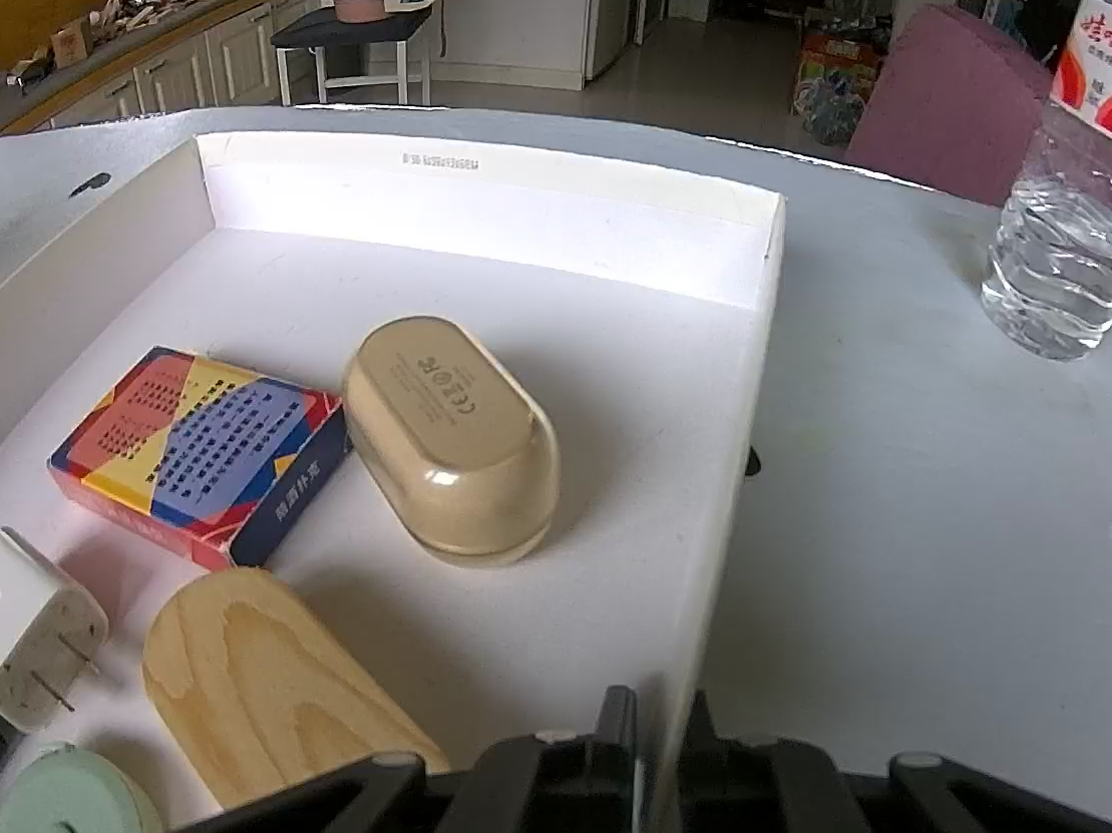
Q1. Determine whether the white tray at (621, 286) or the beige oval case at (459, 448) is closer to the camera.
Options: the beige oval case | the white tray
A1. the beige oval case

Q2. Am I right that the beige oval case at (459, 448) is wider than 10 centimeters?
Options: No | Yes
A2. No

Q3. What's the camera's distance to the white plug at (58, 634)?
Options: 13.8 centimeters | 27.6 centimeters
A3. 13.8 centimeters

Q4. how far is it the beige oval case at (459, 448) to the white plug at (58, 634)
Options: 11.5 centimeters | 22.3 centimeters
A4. 11.5 centimeters

